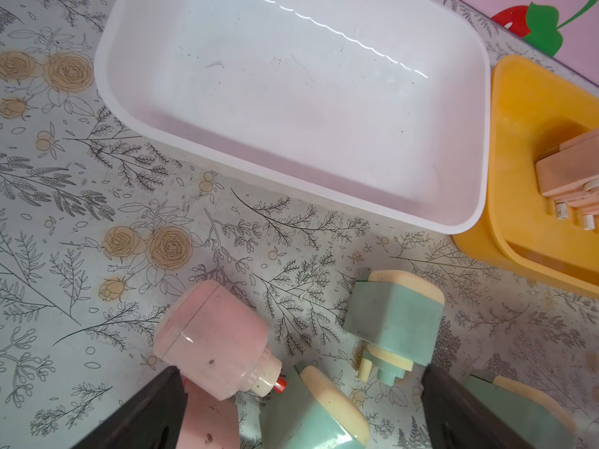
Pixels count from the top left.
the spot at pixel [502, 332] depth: 30.4 centimetres.
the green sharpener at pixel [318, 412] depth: 16.6 centimetres.
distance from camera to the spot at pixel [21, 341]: 20.0 centimetres.
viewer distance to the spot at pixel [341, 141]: 30.2 centimetres.
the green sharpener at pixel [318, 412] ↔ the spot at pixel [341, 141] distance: 25.4 centimetres.
